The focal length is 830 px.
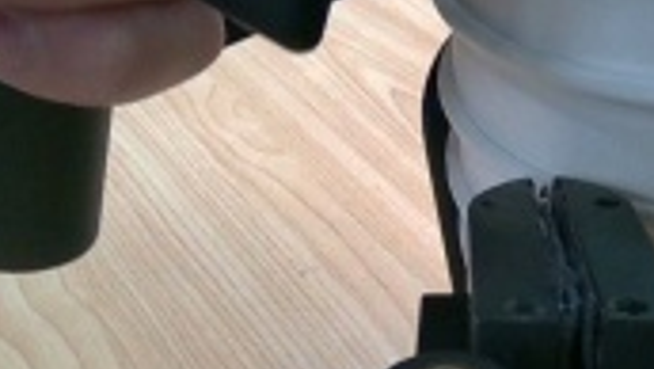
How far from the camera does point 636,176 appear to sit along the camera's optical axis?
0.314 ft

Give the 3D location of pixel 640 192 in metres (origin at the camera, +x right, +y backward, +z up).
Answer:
(0.039, -0.097, -0.001)

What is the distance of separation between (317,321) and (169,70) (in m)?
0.190

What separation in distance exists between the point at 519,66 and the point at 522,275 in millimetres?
26

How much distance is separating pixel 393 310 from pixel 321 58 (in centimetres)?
17.6

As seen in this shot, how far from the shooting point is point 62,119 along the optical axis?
0.103 m

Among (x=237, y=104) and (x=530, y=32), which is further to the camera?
(x=237, y=104)

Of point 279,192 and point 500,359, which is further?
point 279,192

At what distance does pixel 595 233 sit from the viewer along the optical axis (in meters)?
0.093

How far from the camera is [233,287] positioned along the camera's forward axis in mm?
304

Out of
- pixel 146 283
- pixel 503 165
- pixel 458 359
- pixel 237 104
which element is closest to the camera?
pixel 458 359

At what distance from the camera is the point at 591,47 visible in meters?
0.091

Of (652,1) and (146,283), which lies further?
(146,283)

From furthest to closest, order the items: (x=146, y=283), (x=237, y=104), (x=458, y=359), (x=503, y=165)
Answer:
(x=237, y=104)
(x=146, y=283)
(x=503, y=165)
(x=458, y=359)

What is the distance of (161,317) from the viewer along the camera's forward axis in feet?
0.988

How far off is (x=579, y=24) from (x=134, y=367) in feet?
0.749

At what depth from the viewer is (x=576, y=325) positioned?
87 mm

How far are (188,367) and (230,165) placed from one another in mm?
108

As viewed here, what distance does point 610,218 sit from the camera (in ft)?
0.311

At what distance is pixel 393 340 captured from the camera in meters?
0.265

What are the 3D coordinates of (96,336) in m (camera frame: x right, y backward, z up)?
(-0.077, -0.301, -0.053)

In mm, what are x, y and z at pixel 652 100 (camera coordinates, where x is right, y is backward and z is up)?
(36, -88, 9)
